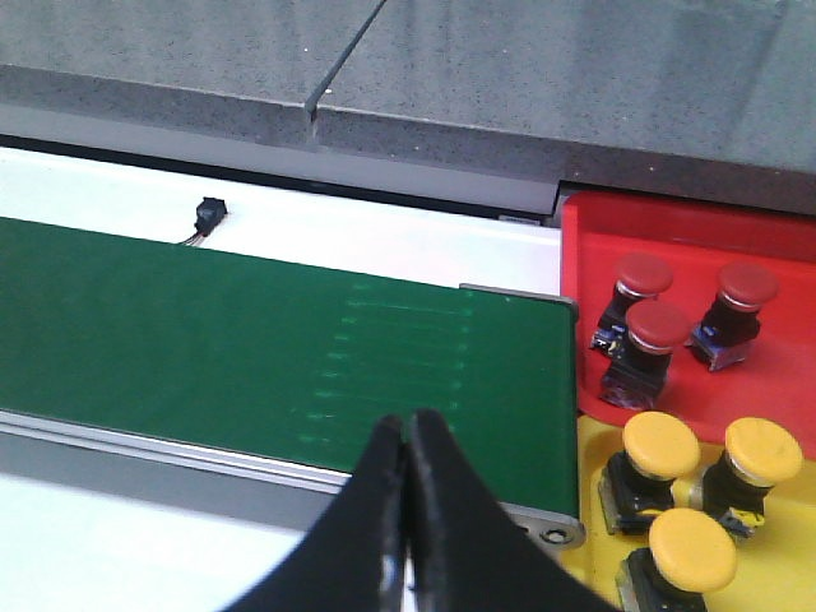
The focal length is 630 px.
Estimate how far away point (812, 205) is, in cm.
50.8
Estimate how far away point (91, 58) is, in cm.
59.4
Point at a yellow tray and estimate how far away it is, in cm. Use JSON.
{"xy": [774, 579], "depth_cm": 34.9}
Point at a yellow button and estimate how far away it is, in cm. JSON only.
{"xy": [692, 548], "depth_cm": 28.5}
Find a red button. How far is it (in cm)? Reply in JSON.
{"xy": [644, 273], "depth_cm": 42.0}
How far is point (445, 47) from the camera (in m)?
0.64
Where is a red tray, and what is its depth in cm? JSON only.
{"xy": [698, 236], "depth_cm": 55.7}
